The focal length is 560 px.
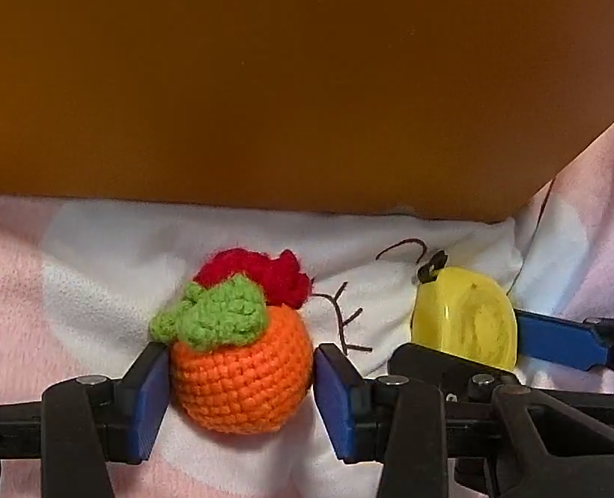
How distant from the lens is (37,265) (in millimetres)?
144

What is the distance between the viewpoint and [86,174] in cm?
14.9

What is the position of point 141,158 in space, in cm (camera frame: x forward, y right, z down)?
(15.0, -4.6, -2.5)

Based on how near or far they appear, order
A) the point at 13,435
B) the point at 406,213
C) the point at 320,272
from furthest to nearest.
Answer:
the point at 406,213
the point at 320,272
the point at 13,435

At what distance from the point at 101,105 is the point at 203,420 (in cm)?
8.4

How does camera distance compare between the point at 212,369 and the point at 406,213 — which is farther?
the point at 406,213

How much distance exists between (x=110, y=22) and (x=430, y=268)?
0.482 feet

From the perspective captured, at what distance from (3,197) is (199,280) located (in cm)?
6.4

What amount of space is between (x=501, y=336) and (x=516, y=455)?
13.1cm

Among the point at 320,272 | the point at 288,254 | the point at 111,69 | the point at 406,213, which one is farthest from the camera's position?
the point at 406,213

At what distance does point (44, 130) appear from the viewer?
0.13m

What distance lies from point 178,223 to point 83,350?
0.05m

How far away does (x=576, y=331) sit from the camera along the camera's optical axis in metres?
0.20

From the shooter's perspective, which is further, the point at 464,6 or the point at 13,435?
the point at 464,6

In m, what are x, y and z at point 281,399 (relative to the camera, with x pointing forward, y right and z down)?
(0.136, -0.006, 0.038)

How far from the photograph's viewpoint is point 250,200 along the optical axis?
0.589ft

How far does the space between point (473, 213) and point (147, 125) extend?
0.15 meters

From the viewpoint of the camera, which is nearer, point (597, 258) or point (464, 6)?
point (464, 6)

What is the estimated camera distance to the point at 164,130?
0.14 m

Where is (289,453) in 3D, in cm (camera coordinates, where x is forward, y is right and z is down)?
(15.8, -0.4, 6.1)

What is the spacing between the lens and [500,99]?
0.540 feet

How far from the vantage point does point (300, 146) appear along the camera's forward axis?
0.530ft

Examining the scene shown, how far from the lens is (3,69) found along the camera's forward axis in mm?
108
